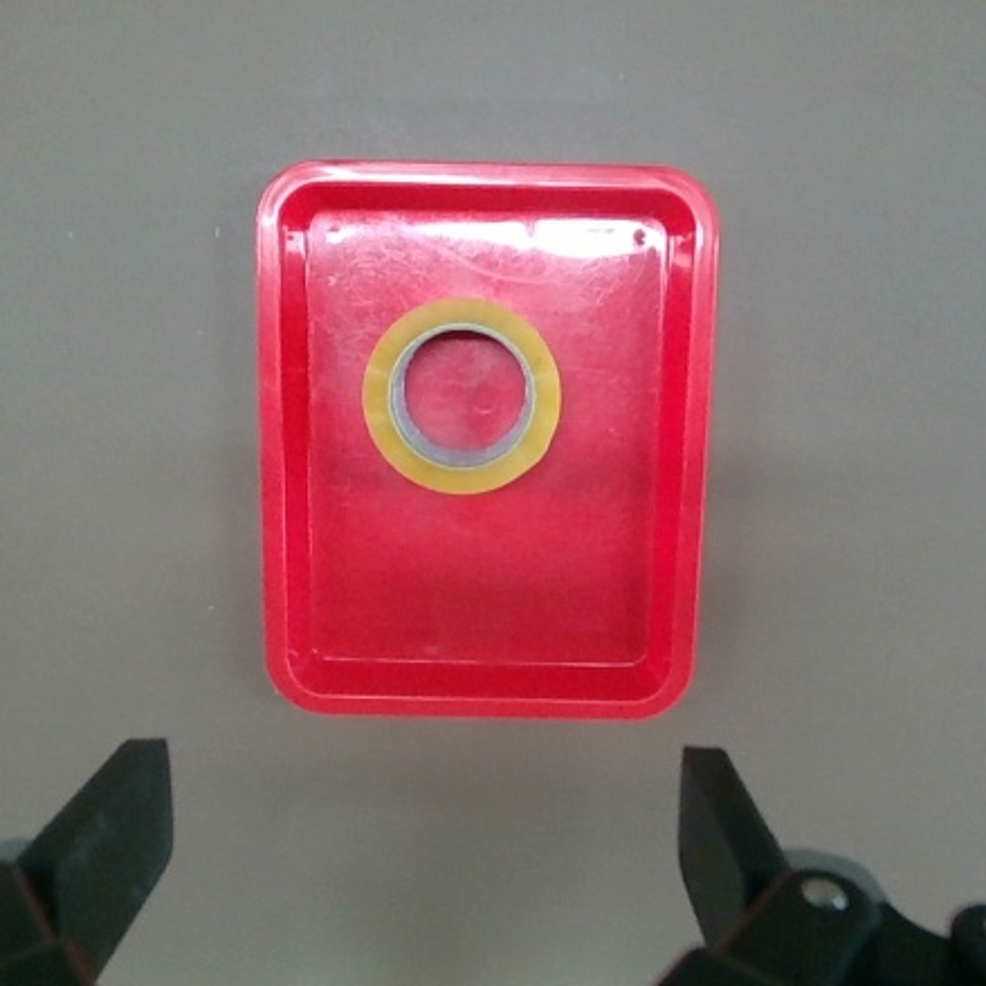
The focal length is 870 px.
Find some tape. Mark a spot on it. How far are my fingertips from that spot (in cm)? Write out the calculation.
Where the fingertips would meet: pixel (433, 766), depth: about 16.4 cm
Tape: pixel (452, 470), depth: about 49.3 cm
Forward = object depth - fingertip depth = 49.3 - 16.4 = 32.9 cm
Right of the fingertips: about -1.1 cm
Down from the fingertips: about -4.8 cm
Straight-line distance = sqrt(forward^2 + right^2 + down^2) = sqrt(32.9^2 + (-1.1)^2 + (-4.8)^2) = 33.3 cm
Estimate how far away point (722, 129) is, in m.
0.514
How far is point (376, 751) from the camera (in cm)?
57.8
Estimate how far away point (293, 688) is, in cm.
53.9
